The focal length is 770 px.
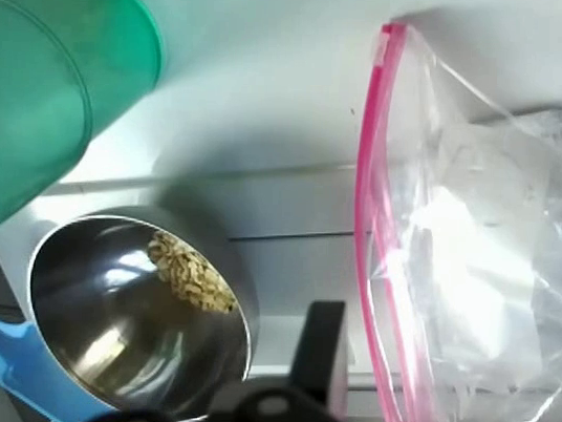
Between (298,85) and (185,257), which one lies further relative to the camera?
(185,257)

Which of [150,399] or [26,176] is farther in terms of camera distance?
[150,399]

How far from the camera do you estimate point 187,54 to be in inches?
15.48

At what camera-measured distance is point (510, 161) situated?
0.298 meters

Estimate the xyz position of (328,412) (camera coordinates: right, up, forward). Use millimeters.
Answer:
(7, -30, 115)

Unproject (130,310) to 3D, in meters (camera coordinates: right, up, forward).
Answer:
(-0.080, -0.055, 0.437)

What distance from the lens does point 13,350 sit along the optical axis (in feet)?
1.519

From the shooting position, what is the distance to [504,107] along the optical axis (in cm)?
34.6

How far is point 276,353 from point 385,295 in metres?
0.087

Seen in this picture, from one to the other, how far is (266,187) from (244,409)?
0.301 metres

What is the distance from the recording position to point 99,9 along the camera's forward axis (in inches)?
14.26

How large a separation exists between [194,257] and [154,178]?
4.8 centimetres

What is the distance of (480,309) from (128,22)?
0.208 meters

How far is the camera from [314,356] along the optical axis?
5.18 inches

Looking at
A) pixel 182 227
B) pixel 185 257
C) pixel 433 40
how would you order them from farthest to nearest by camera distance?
pixel 185 257
pixel 182 227
pixel 433 40

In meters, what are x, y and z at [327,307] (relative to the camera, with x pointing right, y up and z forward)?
(0.009, -0.019, 0.148)

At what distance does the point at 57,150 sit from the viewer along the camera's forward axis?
0.317 m

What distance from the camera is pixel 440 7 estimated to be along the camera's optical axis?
33.7cm

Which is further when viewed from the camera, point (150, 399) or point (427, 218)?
point (150, 399)

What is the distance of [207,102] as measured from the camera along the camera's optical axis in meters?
0.402

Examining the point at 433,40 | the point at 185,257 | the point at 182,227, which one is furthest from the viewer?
the point at 185,257

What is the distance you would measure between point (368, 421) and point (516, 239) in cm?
20.4

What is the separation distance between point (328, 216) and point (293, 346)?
0.094 m
